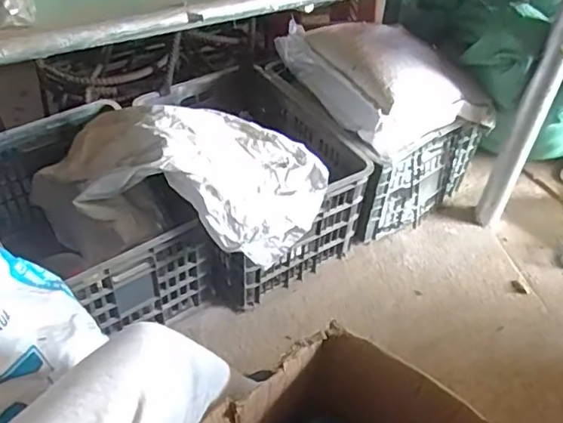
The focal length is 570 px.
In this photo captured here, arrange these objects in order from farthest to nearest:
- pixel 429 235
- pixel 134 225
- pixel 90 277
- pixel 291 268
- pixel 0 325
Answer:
pixel 429 235, pixel 291 268, pixel 134 225, pixel 90 277, pixel 0 325

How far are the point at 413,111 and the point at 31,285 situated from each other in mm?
818

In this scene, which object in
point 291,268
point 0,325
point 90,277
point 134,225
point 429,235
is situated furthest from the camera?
point 429,235

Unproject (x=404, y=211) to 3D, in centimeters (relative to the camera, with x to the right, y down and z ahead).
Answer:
(29.7, 0.1, 137.3)

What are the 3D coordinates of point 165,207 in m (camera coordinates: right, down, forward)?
(-0.239, -0.009, 1.170)

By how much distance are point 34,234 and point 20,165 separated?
0.614ft

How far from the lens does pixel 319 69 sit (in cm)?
137.6

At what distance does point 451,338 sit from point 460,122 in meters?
0.48

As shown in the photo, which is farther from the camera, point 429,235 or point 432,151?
point 429,235

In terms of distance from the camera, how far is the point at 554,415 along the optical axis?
1.11 meters

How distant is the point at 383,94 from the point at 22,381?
2.800 feet

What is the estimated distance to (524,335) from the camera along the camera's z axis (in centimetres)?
122.8

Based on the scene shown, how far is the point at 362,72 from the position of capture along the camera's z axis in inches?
47.64

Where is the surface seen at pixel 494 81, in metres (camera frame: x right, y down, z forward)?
(0.470, -0.286, 1.249)

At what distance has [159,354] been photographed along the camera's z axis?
0.58 metres

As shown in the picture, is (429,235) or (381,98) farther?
(429,235)

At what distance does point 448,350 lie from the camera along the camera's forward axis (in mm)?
1213

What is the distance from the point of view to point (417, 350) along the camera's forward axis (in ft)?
3.98

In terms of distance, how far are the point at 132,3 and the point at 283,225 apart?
1.441 ft

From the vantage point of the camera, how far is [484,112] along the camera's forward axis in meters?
1.30

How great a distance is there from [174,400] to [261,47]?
3.432 ft

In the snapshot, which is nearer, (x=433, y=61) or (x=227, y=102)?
(x=433, y=61)

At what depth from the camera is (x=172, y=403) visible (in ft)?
1.94
